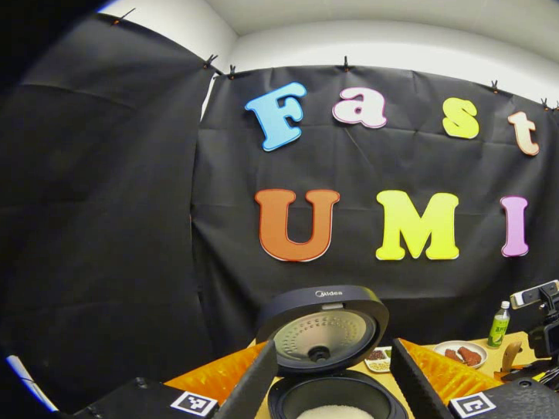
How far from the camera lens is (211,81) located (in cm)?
100.2

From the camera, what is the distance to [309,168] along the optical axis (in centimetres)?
91.1

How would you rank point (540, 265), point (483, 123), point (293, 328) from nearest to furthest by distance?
point (293, 328) → point (540, 265) → point (483, 123)

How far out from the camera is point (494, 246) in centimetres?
66.4

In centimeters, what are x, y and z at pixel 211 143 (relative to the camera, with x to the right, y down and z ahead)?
(-29.1, -30.8, 97.0)

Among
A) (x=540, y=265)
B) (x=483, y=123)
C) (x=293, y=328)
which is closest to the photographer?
(x=293, y=328)

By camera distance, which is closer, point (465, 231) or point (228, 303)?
point (465, 231)

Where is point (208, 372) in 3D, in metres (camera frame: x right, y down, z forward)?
(-0.043, 0.088, 0.095)

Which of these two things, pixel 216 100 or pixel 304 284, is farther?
pixel 216 100

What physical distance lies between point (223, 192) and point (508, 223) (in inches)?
44.48

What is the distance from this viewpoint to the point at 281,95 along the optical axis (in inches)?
37.68

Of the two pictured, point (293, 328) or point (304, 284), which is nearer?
point (293, 328)

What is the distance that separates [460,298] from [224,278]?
0.93 m

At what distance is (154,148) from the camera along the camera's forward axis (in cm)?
77.0

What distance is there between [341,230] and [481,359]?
697 millimetres

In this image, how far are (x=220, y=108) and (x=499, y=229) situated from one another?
1296 mm

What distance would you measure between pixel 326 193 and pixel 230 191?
0.37 meters

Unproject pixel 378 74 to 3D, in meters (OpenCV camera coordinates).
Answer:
(0.378, -0.698, 0.876)

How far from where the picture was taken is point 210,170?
955mm

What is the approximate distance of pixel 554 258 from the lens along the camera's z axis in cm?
50.9

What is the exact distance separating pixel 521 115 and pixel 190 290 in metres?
1.68

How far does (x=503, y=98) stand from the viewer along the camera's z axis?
70.3cm

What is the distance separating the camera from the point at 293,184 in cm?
91.5
